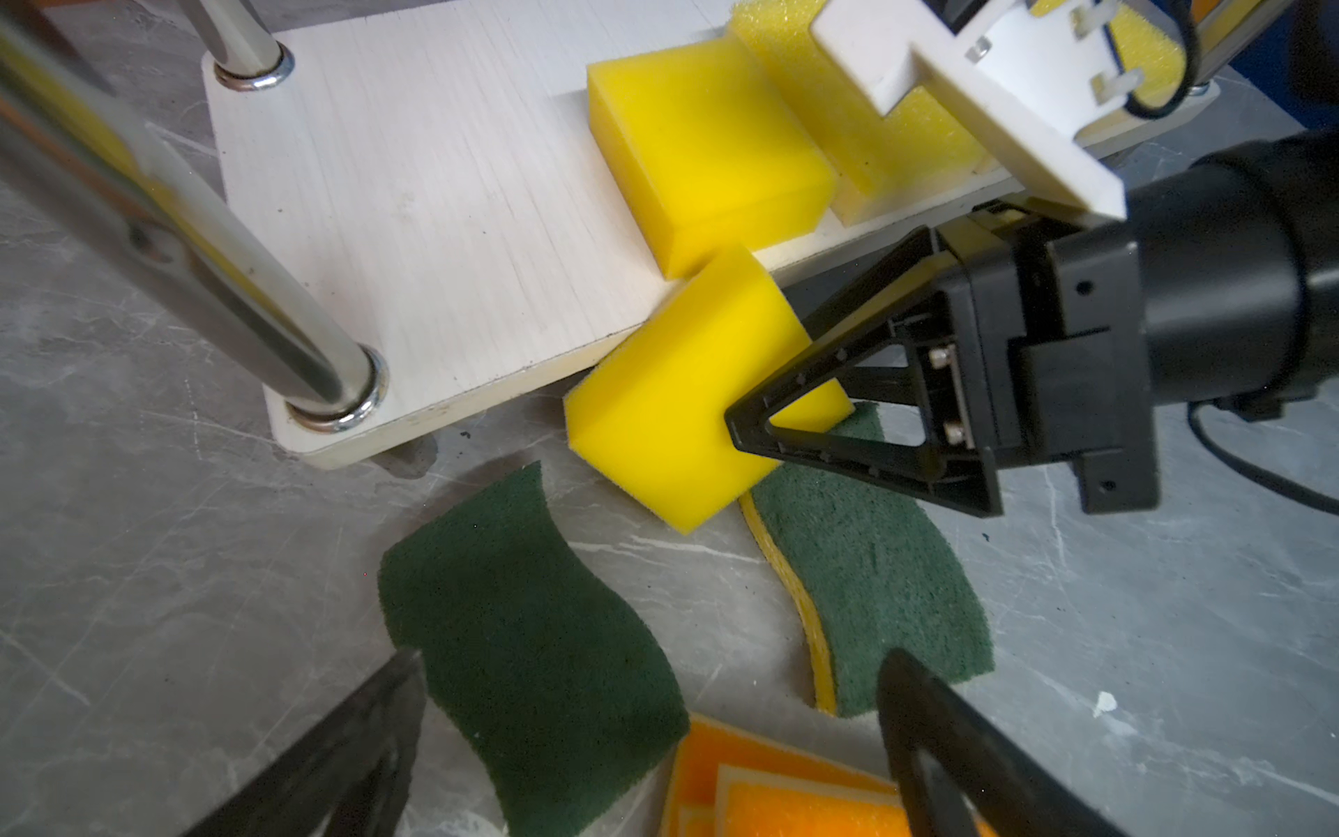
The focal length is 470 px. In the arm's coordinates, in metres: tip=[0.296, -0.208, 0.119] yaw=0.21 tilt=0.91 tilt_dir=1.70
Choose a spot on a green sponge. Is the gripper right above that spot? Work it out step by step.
Green sponge: at (551, 678)
Spot straight below the gripper: (625, 668)
Gap right in the picture ≈ -0.026 m
Gap up in the picture ≈ -0.003 m
Picture right, in the arm's axes = (cos(yaw), sin(yaw)) = (cos(0.21), sin(0.21)) = (0.978, 0.208)
Picture up, in the arm's axes = (-sin(yaw), cos(yaw)) = (-0.208, 0.978)
Move = gap right · picture right + gap up · picture up = -0.026 · (0.978, 0.208) + (-0.003) · (-0.208, 0.978) = (-0.025, -0.008) m
Target = tip + move = (0.296, -0.208) + (-0.025, -0.008) = (0.271, -0.216) m
Distance to move = √((-0.025)² + (-0.008)²) = 0.026 m
Lined up (within 0.02 m)? 0.026 ≥ 0.02, so no
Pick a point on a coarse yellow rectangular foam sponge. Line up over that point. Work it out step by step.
Coarse yellow rectangular foam sponge: at (904, 155)
Spot straight below the gripper: (625, 668)
Gap right in the picture ≈ 0.110 m
Gap up in the picture ≈ 0.179 m
Picture right, in the arm's axes = (cos(yaw), sin(yaw)) = (cos(0.21), sin(0.21)) = (0.978, 0.208)
Picture up, in the arm's axes = (-sin(yaw), cos(yaw)) = (-0.208, 0.978)
Move = gap right · picture right + gap up · picture up = 0.110 · (0.978, 0.208) + 0.179 · (-0.208, 0.978) = (0.070, 0.198) m
Target = tip + move = (0.296, -0.208) + (0.070, 0.198) = (0.366, -0.010) m
Distance to move = √(0.070² + 0.198²) = 0.210 m
Lined up before the move (within 0.02 m)? 0.210 ≥ 0.02, so no
